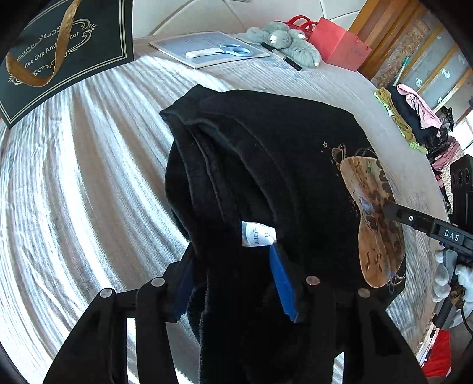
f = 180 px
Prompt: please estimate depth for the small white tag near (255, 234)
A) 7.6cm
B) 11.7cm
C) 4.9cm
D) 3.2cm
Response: B

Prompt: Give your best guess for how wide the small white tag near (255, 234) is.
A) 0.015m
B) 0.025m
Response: A

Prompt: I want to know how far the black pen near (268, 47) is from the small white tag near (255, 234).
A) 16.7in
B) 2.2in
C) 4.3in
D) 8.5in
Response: A

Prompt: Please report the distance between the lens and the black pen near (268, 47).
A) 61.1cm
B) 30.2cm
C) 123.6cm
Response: B

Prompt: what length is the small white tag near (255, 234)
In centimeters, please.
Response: 2.3cm

